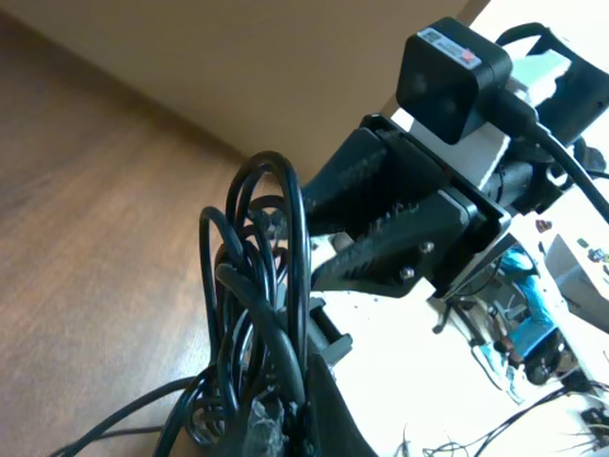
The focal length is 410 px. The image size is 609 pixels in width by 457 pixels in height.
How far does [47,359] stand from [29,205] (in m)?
0.215

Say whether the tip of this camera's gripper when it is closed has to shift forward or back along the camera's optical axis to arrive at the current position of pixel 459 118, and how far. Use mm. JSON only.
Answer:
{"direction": "forward", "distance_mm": 95}

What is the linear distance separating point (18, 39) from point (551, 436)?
2.336 m

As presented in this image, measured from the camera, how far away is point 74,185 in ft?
1.890

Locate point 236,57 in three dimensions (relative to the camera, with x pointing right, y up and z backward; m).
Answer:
(-0.133, 0.335, -0.806)

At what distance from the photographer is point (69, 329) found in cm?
43.4

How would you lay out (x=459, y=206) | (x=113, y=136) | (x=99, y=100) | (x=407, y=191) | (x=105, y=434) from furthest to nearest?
(x=99, y=100) → (x=113, y=136) → (x=105, y=434) → (x=407, y=191) → (x=459, y=206)

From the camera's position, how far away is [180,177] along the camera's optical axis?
72.8cm

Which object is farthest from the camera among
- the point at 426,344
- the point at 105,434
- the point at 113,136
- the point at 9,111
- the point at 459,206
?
the point at 426,344

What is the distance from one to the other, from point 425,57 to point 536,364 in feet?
9.311

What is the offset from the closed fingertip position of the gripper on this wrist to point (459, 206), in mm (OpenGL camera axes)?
(76, 45, -102)

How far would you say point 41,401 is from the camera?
0.375 m

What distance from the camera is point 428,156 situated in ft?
0.729

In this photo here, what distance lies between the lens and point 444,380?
6.837ft

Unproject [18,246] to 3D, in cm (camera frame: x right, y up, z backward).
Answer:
(-32.7, -2.1, -46.6)

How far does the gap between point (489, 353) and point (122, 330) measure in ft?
8.457

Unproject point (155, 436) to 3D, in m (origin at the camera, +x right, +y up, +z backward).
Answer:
(-0.149, -0.208, -0.409)

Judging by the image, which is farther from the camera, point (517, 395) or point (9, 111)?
point (517, 395)

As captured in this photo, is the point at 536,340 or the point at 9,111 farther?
the point at 536,340

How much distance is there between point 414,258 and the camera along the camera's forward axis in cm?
21.0

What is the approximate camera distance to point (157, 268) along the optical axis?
0.559 meters

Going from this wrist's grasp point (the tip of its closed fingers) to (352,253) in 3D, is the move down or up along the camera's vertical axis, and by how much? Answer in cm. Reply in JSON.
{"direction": "up", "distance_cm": 2.3}

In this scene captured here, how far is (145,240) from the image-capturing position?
58.1 centimetres

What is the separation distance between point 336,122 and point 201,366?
0.569 meters

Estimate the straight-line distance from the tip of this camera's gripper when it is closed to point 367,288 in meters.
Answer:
0.121

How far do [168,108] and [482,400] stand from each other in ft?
6.939

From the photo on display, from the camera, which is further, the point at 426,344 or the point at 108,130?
the point at 426,344
